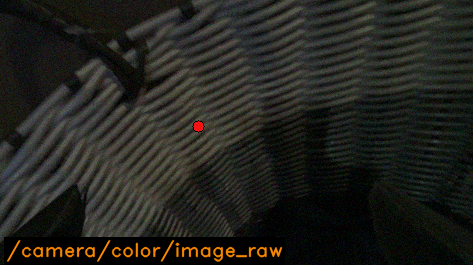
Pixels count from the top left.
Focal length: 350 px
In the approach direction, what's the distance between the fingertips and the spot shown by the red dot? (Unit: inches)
4.7
